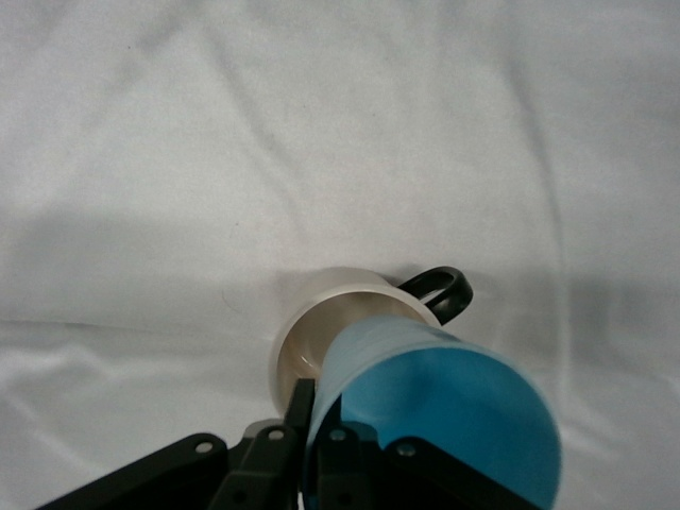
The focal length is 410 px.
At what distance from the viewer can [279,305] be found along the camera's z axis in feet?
0.952

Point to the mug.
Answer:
(324, 319)

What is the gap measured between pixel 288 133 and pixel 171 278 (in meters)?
0.127

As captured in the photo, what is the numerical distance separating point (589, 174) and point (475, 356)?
20.7 centimetres

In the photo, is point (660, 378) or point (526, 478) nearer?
point (526, 478)

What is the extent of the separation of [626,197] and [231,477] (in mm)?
330

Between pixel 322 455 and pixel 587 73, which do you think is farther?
pixel 587 73

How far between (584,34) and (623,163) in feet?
0.311

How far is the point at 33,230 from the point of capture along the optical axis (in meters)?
0.269

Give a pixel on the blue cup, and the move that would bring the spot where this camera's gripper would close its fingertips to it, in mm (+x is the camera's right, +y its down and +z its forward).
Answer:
(446, 420), offset (55, 8, 14)

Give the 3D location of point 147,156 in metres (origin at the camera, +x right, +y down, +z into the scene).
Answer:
(-0.129, -0.068, 0.270)

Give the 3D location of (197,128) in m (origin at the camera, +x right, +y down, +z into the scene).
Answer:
(-0.096, -0.087, 0.270)

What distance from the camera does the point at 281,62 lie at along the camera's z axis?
0.270 metres

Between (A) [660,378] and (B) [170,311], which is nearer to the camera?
(B) [170,311]

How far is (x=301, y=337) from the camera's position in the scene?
27.1 cm

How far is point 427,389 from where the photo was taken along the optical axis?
194mm

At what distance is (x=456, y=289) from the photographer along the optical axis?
281 mm

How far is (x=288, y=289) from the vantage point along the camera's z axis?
0.289 meters

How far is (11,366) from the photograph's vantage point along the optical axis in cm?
27.9
